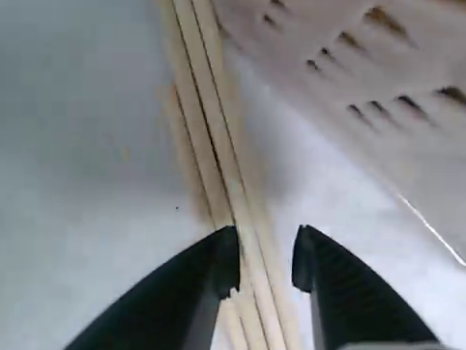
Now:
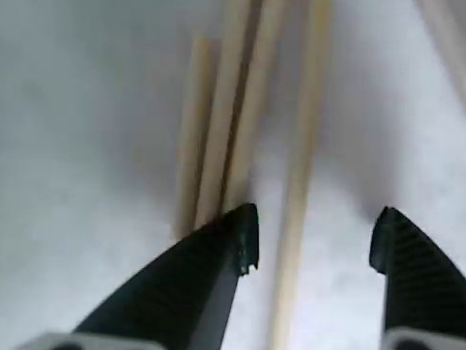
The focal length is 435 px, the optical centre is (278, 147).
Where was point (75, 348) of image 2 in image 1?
on the gripper
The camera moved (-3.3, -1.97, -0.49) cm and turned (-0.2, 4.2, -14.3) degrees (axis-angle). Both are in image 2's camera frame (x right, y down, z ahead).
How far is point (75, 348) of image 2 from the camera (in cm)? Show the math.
Same point in image 1: it moves with the camera, so can't triangulate
Depth by eye ≈ 7.5 cm
